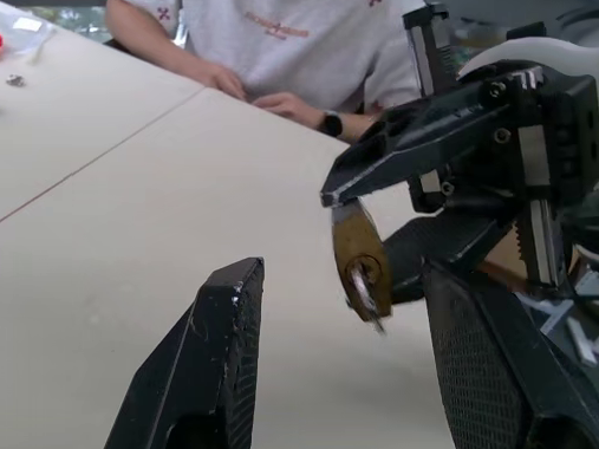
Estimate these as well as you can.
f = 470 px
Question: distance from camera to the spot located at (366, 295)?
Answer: Approx. 10.4cm.

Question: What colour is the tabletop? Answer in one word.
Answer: White

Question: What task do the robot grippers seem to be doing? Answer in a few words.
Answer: Handling a small brass-coloured object

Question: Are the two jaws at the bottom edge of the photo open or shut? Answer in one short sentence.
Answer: The jaws are open.

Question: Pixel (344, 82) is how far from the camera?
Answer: Approx. 83.1cm.

